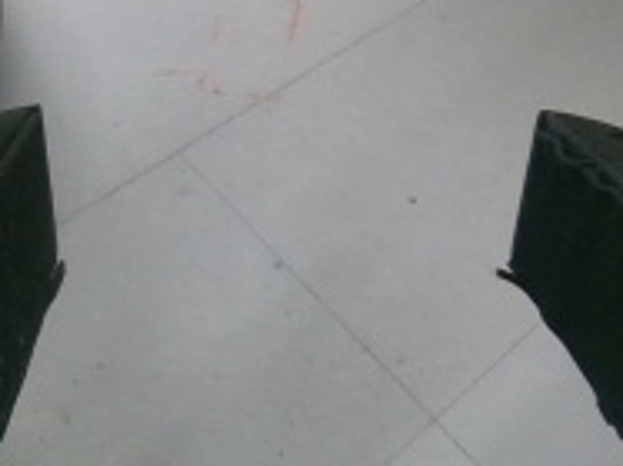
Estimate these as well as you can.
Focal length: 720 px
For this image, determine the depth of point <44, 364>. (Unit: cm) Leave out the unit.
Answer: 15.4
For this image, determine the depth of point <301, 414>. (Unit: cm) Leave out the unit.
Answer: 15.5
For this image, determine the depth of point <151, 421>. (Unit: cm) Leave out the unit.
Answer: 15.0
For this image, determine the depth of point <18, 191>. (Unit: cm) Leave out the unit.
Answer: 9.2
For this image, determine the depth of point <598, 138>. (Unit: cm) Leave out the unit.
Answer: 10.0
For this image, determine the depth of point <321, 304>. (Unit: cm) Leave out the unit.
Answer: 16.9
